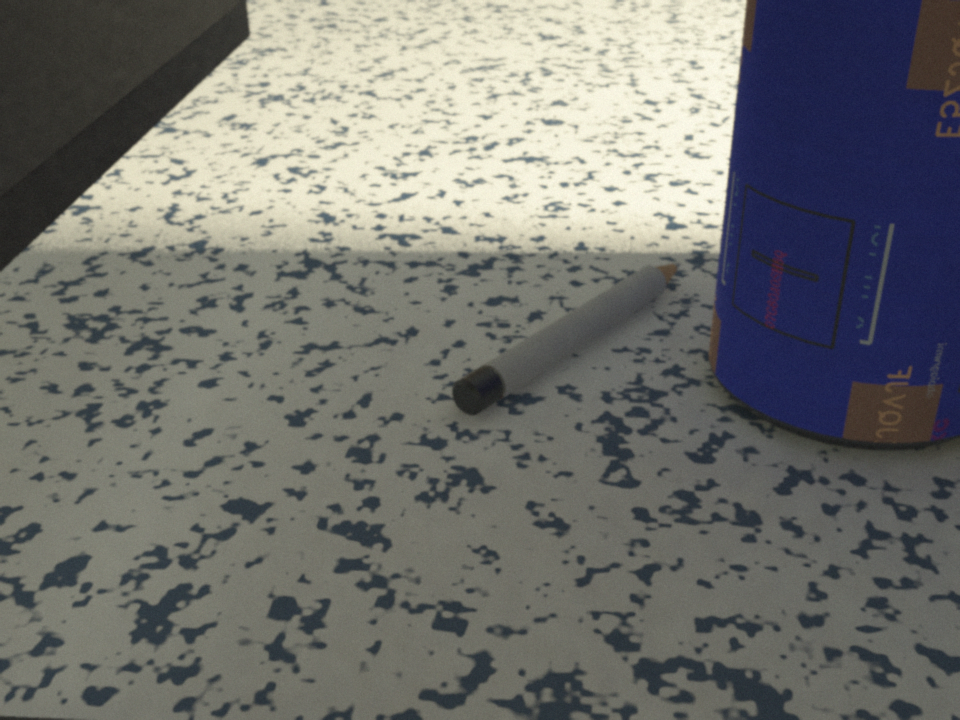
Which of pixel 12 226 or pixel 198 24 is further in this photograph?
pixel 198 24

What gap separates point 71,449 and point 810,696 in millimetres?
177

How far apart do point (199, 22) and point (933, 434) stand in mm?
201

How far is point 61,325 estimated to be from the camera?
32.3 cm

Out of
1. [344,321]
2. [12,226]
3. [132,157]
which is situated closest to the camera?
[12,226]

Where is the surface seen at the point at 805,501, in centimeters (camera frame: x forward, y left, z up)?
(24.5, -7.3, -3.2)

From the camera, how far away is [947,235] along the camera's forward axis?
9.10 inches

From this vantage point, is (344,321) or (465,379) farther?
(344,321)

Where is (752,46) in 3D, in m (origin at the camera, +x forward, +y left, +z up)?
(0.244, -0.060, 0.069)

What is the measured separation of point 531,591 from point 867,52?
0.126 metres

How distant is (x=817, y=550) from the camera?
230mm

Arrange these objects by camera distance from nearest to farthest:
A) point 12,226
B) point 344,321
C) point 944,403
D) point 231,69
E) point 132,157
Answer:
point 12,226 < point 944,403 < point 344,321 < point 132,157 < point 231,69

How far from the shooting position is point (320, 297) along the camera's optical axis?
0.338m

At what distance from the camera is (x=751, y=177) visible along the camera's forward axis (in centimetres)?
25.2

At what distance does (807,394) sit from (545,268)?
119 mm

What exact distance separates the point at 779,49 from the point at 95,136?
0.141m

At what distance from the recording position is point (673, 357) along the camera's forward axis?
303 mm

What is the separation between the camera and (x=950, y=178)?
22.5 centimetres

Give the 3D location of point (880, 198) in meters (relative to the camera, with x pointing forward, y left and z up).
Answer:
(0.230, -0.084, 0.034)

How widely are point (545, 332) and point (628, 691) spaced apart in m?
0.120

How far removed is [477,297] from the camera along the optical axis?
0.337 metres

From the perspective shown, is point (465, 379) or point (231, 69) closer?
point (465, 379)

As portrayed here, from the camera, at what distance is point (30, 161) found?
18.3 cm
